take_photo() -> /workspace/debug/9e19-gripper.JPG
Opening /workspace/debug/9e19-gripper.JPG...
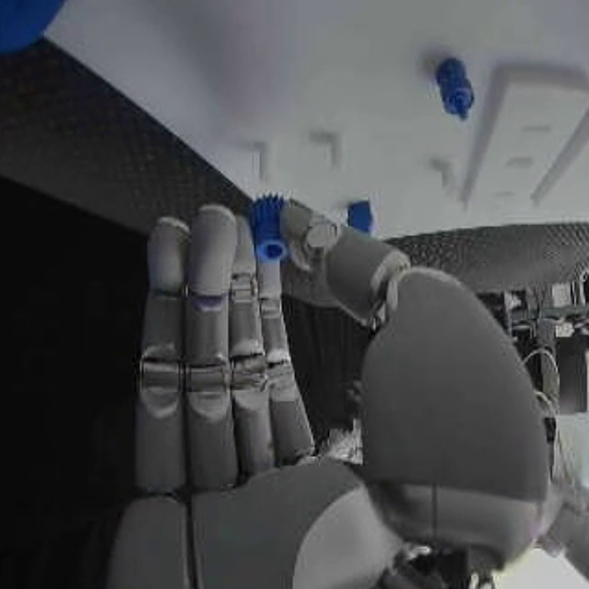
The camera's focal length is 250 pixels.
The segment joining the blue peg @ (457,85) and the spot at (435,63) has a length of 13 mm.
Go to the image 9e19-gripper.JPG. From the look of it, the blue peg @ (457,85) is 73 mm from the camera.
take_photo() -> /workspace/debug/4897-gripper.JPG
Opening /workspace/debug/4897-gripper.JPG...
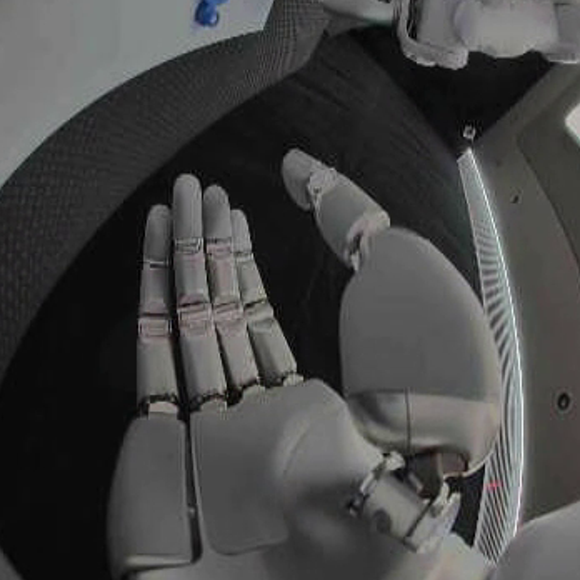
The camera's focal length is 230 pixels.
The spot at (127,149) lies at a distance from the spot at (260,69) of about 309 mm.
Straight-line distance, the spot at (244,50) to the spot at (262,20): 49 mm.
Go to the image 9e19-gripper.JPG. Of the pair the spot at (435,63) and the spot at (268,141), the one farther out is the spot at (268,141).
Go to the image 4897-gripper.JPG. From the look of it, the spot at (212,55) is 217 mm from the camera.
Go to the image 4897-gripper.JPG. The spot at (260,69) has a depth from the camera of 357 mm.
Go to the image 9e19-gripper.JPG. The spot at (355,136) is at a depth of 125 mm.
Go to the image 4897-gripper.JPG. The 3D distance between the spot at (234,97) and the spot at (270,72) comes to 140 mm.
